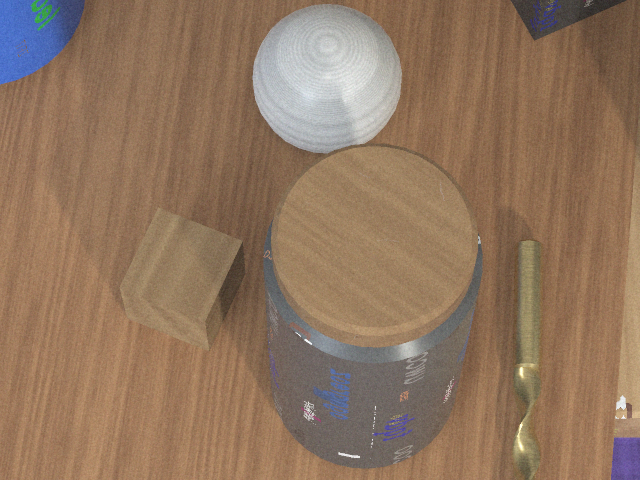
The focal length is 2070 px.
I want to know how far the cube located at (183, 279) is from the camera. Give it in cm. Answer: 75.2 cm
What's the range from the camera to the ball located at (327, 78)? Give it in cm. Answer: 76.0 cm
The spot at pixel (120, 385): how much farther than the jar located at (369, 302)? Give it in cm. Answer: 14.5 cm
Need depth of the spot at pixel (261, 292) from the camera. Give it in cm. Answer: 78.7 cm
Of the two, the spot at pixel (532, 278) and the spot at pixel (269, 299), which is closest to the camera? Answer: The spot at pixel (269, 299)
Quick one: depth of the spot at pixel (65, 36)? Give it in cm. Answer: 81.3 cm
